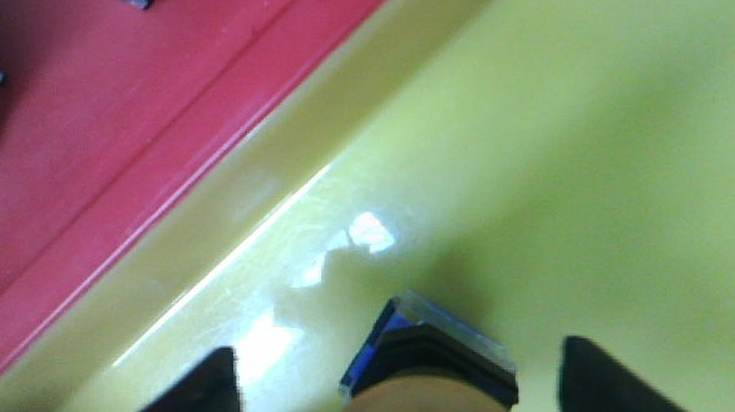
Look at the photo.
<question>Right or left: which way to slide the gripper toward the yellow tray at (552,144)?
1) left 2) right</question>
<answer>2) right</answer>
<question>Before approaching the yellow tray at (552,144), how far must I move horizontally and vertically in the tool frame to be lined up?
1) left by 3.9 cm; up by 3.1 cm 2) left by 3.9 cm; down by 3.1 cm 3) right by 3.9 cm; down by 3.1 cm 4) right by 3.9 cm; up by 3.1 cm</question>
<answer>4) right by 3.9 cm; up by 3.1 cm</answer>
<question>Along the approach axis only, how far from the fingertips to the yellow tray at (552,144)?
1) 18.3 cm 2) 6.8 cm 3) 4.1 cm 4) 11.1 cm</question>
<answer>2) 6.8 cm</answer>
